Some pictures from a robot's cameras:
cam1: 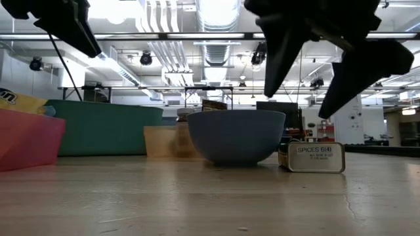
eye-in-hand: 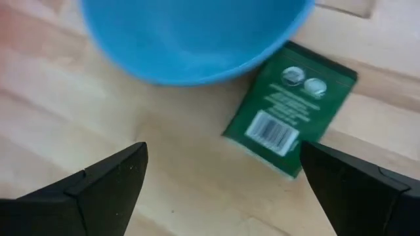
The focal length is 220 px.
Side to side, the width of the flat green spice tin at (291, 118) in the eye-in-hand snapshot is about 5.6 cm.
